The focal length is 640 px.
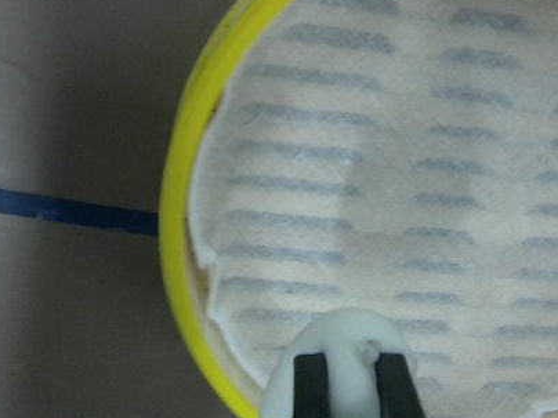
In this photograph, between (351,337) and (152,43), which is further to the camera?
(152,43)

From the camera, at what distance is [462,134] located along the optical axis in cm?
23.9

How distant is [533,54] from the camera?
0.760 ft

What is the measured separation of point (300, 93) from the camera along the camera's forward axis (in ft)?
0.746

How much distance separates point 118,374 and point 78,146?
10.3 cm

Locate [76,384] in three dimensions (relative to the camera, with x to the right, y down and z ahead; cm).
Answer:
(-8.8, 7.6, 28.6)

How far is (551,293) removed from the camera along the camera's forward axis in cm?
26.4

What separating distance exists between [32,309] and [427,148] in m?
0.174

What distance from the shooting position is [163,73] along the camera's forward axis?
9.72 inches

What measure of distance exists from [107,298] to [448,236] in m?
0.143

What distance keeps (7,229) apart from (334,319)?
156 mm

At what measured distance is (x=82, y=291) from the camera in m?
0.273

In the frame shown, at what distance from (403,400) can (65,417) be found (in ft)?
0.668

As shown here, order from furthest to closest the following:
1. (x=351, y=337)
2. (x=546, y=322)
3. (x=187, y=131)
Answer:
1. (x=546, y=322)
2. (x=187, y=131)
3. (x=351, y=337)

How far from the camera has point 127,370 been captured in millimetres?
287

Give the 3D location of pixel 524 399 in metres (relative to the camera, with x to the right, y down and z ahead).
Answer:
(0.104, 0.080, 0.273)

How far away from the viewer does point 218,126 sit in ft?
0.731

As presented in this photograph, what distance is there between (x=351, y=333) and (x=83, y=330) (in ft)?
0.515

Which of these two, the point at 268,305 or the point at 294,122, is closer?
the point at 294,122

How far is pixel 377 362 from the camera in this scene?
0.153m

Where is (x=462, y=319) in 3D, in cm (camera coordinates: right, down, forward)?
(7.5, 4.5, 26.4)

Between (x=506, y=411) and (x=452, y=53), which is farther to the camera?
(x=506, y=411)

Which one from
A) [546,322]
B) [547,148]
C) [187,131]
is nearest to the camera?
[187,131]
